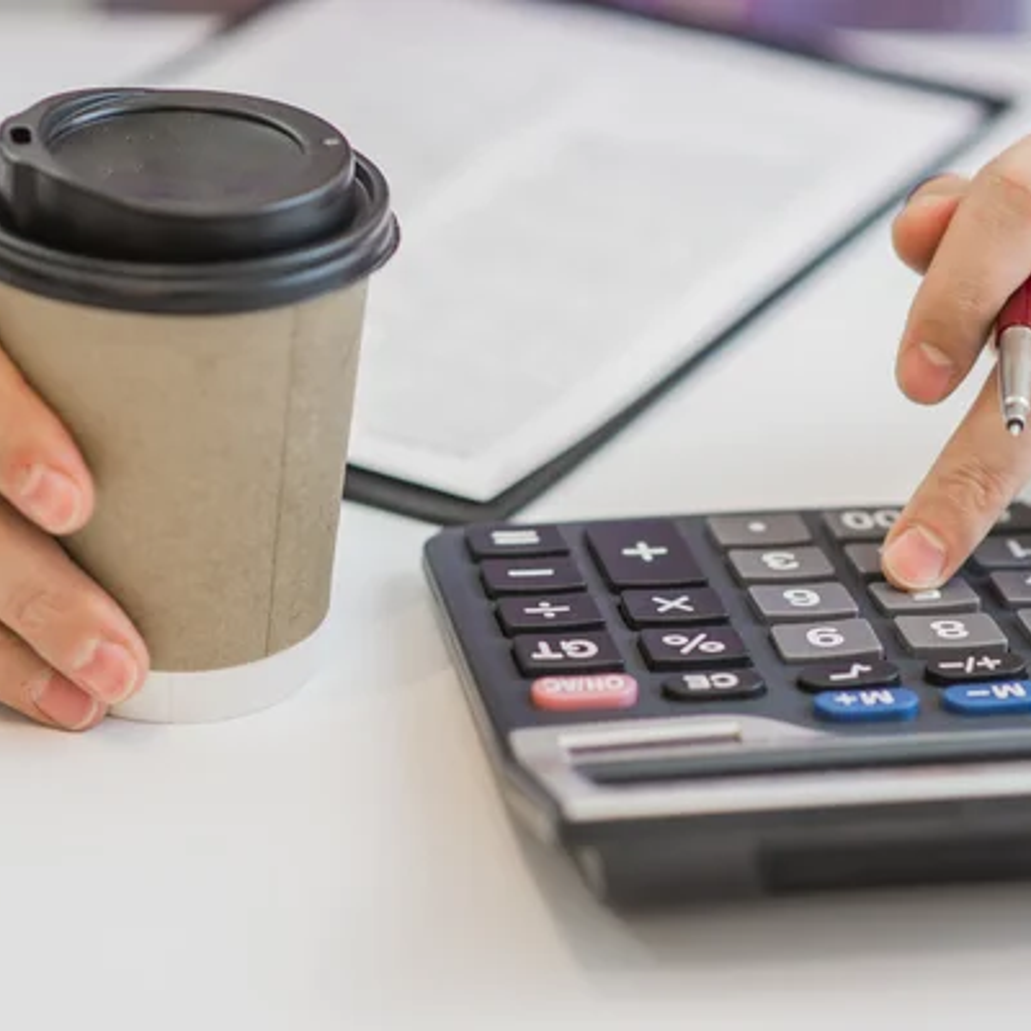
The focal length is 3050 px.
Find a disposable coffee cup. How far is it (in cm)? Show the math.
Pixel: (189, 359)
Opposite edges: (143, 91), (251, 710)
Size in pixels = sqrt((251 - 143)**2 + (710 - 91)**2) = 628 px
Actual size ~ 12.1 cm
Depth = focal length * actual size / size in pixels = 3050 * 12.1 / 628 = 58.8 cm
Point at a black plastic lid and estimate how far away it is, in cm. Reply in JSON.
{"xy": [171, 204], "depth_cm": 56.3}
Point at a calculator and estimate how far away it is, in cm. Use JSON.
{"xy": [836, 704], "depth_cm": 60.5}
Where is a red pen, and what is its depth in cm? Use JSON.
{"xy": [1019, 351], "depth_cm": 67.1}
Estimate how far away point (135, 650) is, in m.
0.615
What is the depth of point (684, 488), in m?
0.751
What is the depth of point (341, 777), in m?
0.628
